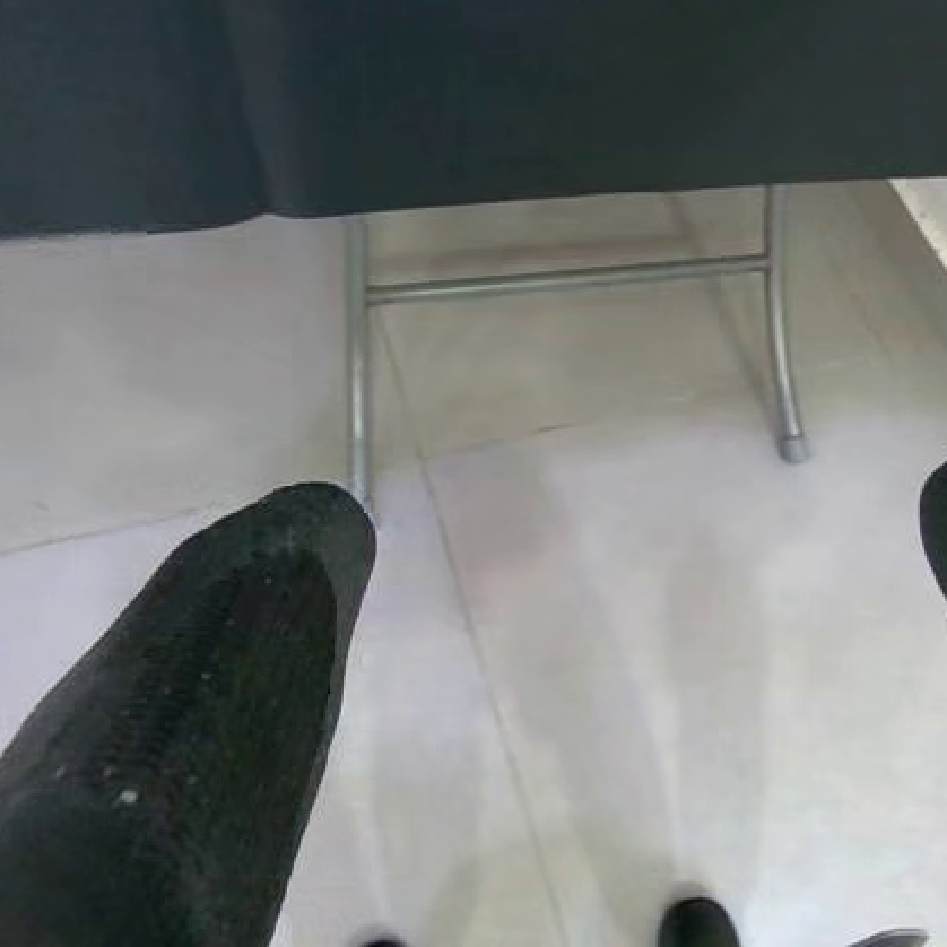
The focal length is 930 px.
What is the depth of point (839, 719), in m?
0.805
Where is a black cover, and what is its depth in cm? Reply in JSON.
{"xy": [141, 812], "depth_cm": 5.7}
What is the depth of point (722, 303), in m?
0.994
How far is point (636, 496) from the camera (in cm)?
87.4
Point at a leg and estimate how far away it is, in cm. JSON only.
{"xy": [789, 416], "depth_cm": 90.5}
